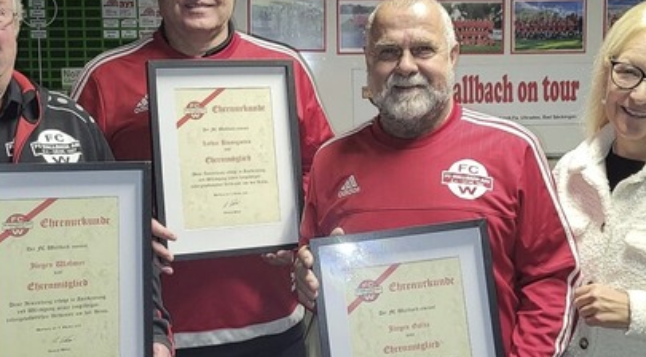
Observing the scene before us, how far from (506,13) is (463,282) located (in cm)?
206

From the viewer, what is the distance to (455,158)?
5.92 ft

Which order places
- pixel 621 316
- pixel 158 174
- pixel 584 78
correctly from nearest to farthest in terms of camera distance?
pixel 621 316 < pixel 158 174 < pixel 584 78

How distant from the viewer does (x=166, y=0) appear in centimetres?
217

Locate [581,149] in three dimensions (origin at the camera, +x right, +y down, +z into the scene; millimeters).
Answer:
(601, -68, 1841)

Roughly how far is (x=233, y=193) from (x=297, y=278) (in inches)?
10.9

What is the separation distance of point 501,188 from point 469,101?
1792mm

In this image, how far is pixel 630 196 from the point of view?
1686mm

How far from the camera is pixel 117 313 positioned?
5.51 feet

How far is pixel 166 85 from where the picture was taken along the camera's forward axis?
197cm

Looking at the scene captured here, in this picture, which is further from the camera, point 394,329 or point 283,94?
point 283,94

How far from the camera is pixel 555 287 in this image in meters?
1.73

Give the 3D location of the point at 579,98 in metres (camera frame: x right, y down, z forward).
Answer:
(1.13, -0.36, 3.49)

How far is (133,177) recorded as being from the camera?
1674 millimetres

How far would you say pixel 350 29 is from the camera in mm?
3468

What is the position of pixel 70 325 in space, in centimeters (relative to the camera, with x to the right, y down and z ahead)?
(-49, 29, 165)

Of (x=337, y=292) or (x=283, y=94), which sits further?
(x=283, y=94)

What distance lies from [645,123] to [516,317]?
512 millimetres

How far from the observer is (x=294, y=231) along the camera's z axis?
2036 millimetres

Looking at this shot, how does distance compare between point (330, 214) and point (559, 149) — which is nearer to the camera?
point (330, 214)

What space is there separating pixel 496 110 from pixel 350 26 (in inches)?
29.2

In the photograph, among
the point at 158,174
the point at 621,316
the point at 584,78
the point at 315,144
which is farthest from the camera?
the point at 584,78

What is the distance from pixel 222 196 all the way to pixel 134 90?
426mm
